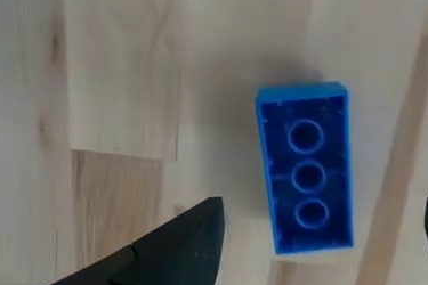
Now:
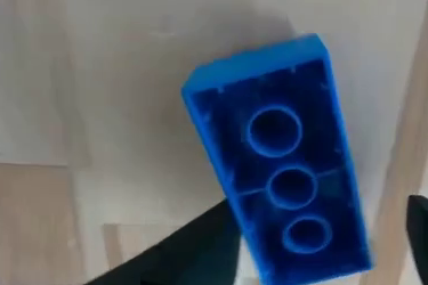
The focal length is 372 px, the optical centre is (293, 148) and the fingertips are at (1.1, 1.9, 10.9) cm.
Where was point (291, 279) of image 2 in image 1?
[295, 247]
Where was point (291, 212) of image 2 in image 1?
[304, 196]
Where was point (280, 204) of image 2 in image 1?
[299, 188]
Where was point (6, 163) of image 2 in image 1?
[119, 155]
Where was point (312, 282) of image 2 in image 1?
[309, 251]
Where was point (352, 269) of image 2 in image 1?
[340, 245]
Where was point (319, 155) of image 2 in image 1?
[329, 158]
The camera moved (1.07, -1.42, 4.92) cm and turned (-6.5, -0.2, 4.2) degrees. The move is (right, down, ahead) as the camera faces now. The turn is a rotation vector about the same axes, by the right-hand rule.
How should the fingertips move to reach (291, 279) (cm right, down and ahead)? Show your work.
In image 1: (295, 247)
Lens distortion: small
Corrected for the turn = (295, 247) rotated by (6.5, 0.2, -4.2) degrees = (302, 203)
Parallax in y = 203 − 279 = -76 px
Pixels from centre = 203 − 148 = 55 px
Depth = (focal length × move down − pixels from centre × move ahead) / parallax = (372 × (-1.42) − 55 × 4.92) / (-76) = (-528.24 − 270.6) / (-76) = -798.84 / (-76) = 10.5 cm
Right of the camera = (x − centre x) × depth / focal length = (291 − 293) × 10.5 / 372 = -0.1 cm
Down from the camera = (y − centre y) × depth / focal length = (279 − 148) × 10.5 / 372 = 3.7 cm
Offset = (right, down, depth) − fingertips = (-0.1, 3.7, 10.5) − (1.1, 1.9, 10.9) = (-1.2, 1.8, -0.4) cm
If I closed now, would that point be between the fingertips? maybe
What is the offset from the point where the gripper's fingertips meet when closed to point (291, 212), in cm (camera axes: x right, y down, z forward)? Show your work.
In image 1: (304, 196)
Lens distortion: small
Corrected for the turn = (304, 196) rotated by (6.5, 0.2, -4.2) degrees = (307, 153)
Parallax in y = 153 − 212 = -59 px
Pixels from centre = 153 − 148 = 5 px
Depth = (focal length × move down − pixels from centre × move ahead) / parallax = (372 × (-1.42) − 5 × 4.92) / (-59) = (-528.24 − 24.6) / (-59) = -552.84 / (-59) = 9.4 cm
Right of the camera = (x − centre x) × depth / focal length = (291 − 293) × 9.4 / 372 = -0.1 cm
Down from the camera = (y − centre y) × depth / focal length = (212 − 148) × 9.4 / 372 = 1.6 cm
Offset = (right, down, depth) − fingertips = (-0.1, 1.6, 9.4) − (1.1, 1.9, 10.9) = (-1.2, -0.3, -1.5) cm
If I closed now, would that point be between the fingertips? yes
